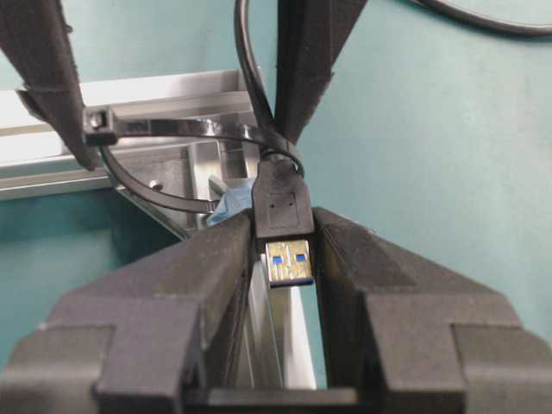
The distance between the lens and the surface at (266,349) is 15.9 centimetres.
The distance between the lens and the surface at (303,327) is 16.3 centimetres.
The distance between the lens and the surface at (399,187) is 22.6 centimetres.
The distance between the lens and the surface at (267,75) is 23.8 centimetres.
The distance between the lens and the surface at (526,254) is 21.8 centimetres.
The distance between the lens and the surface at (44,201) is 21.2 centimetres.
